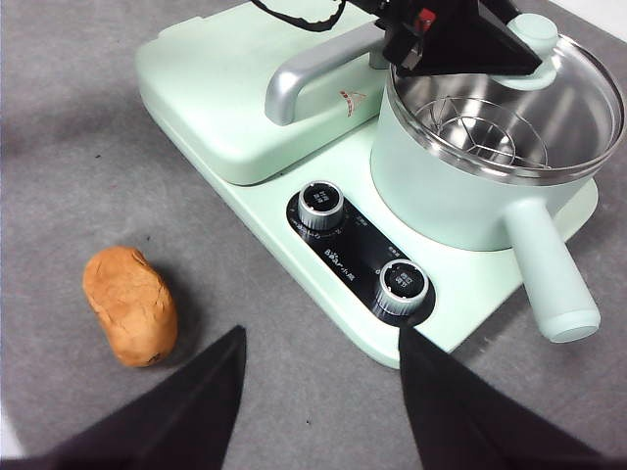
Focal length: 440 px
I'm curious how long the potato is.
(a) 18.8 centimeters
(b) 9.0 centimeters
b

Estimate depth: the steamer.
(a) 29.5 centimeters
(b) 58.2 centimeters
a

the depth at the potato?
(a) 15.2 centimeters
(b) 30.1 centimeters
b

